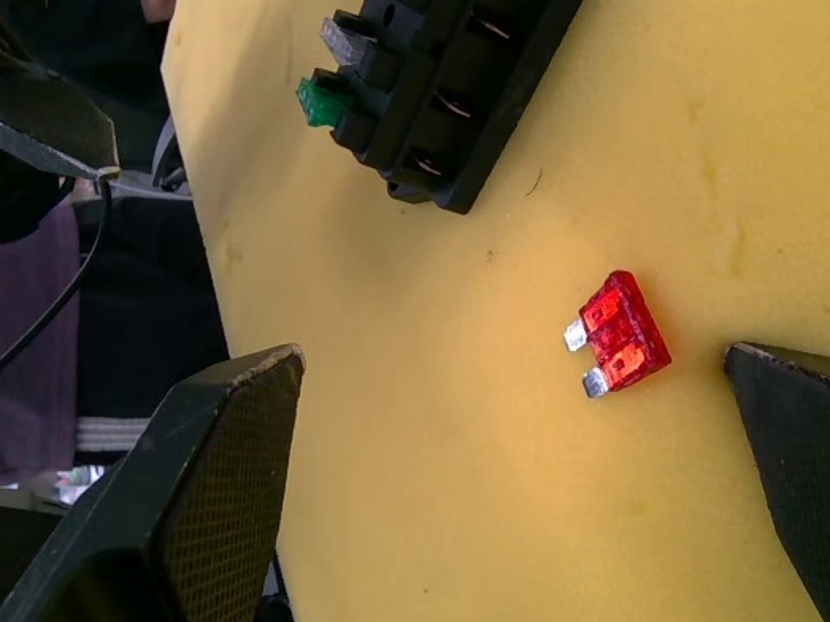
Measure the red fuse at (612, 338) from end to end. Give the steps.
True span ≈ 1.7 cm
Opposite edges: (592, 295), (633, 383)
Span in pixels = √((633 − 592)² + (383 − 295)²) = 97 px
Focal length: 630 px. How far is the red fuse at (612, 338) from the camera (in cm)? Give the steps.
Distance = focal length × true span / span in pixels = 630 × 1.7 / 97 = 11.0 cm
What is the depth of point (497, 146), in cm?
14.4
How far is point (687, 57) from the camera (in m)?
0.107
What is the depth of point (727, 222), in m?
0.099
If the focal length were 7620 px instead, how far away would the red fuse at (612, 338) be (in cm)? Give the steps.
Distance = focal length × true span / span in pixels = 7620 × 1.7 / 97 = 133.5 cm
